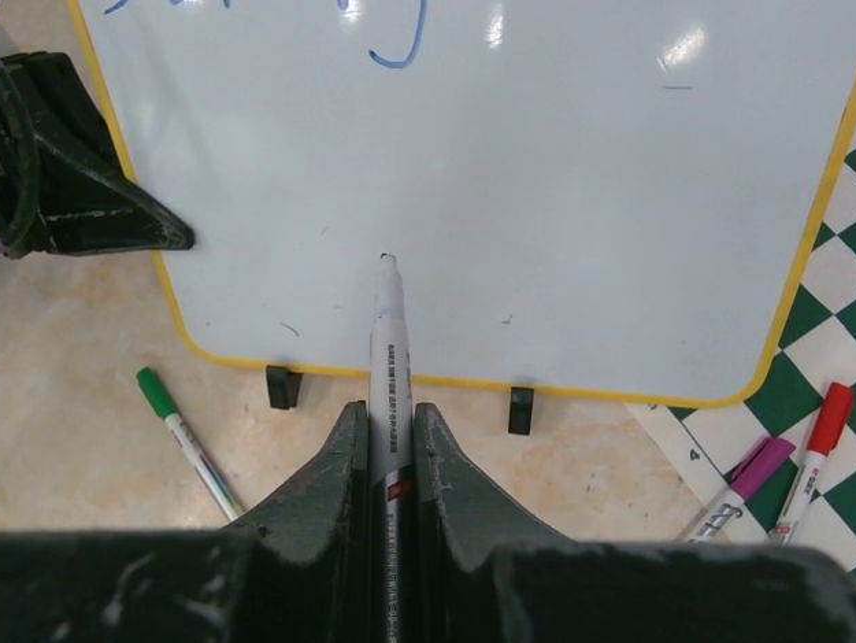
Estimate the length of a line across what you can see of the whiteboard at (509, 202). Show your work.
Physical span: about 33.1 cm
Endpoints: (163, 202), (823, 202)
Apparent span = 823 - 163 = 660 px
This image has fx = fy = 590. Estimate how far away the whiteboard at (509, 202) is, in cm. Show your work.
Depth = focal length * physical span / apparent span = 590 * 33.1 / 660 = 29.6 cm
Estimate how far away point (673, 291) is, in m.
0.297
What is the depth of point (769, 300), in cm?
28.9
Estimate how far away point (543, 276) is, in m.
0.308
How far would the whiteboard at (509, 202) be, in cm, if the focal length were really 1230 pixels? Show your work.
Depth = focal length * physical span / apparent span = 1230 * 33.1 / 660 = 61.7 cm
